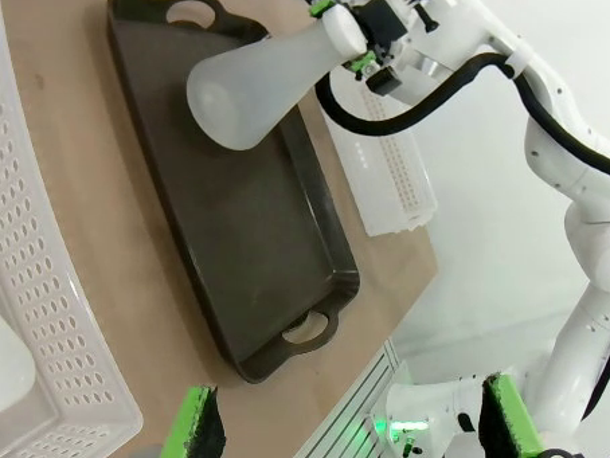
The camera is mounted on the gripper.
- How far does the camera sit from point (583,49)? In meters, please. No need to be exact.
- 1.27 m.
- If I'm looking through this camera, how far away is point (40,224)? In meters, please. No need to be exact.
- 0.25 m.
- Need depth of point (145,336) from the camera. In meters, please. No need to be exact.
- 0.37 m.
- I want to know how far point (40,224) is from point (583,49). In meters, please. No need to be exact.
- 1.55 m.
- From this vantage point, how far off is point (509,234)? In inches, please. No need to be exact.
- 62 in.
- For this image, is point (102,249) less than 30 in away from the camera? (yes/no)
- Yes.
